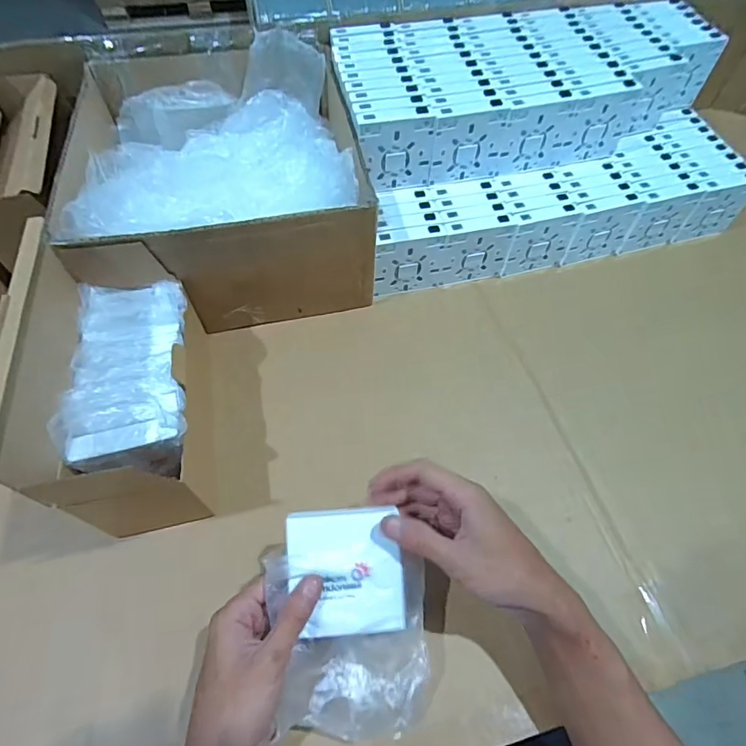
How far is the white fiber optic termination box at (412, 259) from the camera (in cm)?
54.9
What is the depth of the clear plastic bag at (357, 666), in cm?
33.6
